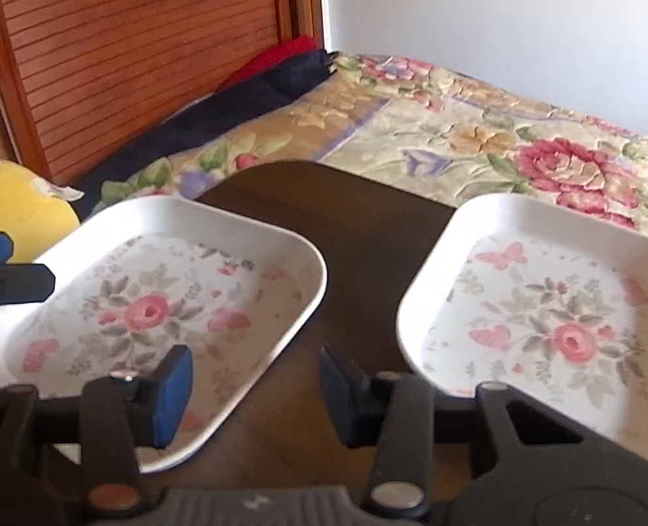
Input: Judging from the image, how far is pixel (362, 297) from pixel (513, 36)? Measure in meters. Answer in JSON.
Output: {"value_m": 1.874}
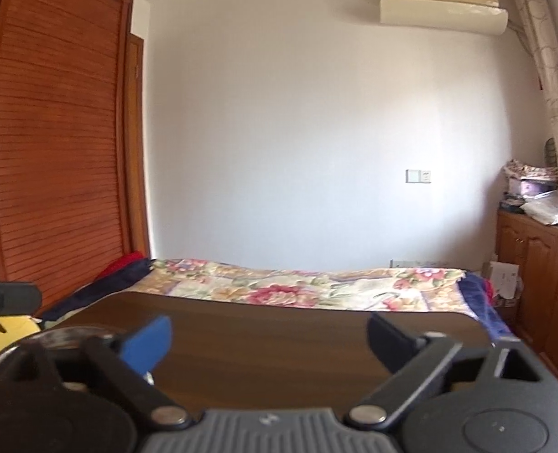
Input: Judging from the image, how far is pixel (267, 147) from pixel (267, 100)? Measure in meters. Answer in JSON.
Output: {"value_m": 0.336}
